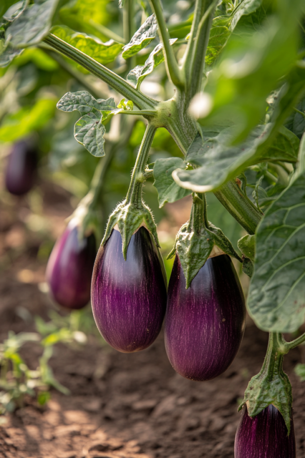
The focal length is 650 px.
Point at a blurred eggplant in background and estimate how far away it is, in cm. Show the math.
Position in the image: (71, 268)
Edge pixels: (68, 307), (73, 220)
Size in pixels = sqrt((73 - 68)^2 + (307 - 220)^2) = 87 px
Actual size: about 12.1 cm
Distance from the camera = focal length * actual size / size in pixels = 650 * 12.1 / 87 = 90.4 cm
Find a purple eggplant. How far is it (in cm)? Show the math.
Position in the image: (128, 292)
Edge pixels: (128, 352), (140, 227)
Size in pixels = sqrt((140 - 128)^2 + (352 - 227)^2) = 126 px
Actual size: about 11.5 cm
Distance from the camera = focal length * actual size / size in pixels = 650 * 11.5 / 126 = 59.3 cm
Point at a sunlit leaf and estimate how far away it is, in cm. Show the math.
Position in the image: (232, 156)
Edge pixels: (174, 173), (297, 137)
Size in pixels = sqrt((297 - 174)^2 + (173 - 137)^2) = 128 px
Actual size: about 9.4 cm
Distance from the camera = focal length * actual size / size in pixels = 650 * 9.4 / 128 = 47.7 cm
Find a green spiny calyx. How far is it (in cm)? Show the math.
Position in the image: (134, 201)
Edge pixels: (124, 259), (150, 125)
Size in pixels = sqrt((150 - 124)^2 + (259 - 125)^2) = 136 px
Actual size: about 12.4 cm
Distance from the camera = focal length * actual size / size in pixels = 650 * 12.4 / 136 = 59.3 cm
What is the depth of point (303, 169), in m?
0.47
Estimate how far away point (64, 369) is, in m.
0.98
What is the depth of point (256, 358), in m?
0.91
